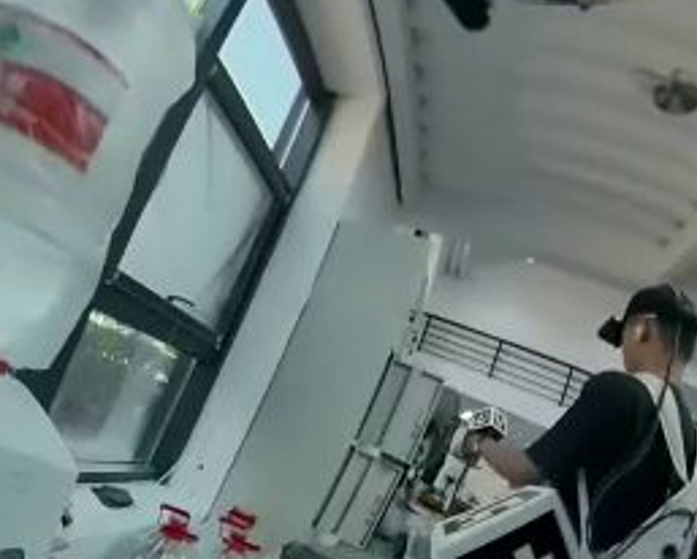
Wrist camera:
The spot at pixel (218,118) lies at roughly 1.45 m from the camera.
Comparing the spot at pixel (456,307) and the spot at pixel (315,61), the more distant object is the spot at pixel (456,307).
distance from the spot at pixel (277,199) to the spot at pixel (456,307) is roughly 6.99 m
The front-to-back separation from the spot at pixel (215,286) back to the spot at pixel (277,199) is 0.31 m.
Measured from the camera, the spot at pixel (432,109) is 2.64 m away.
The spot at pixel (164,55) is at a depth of 0.37 m.
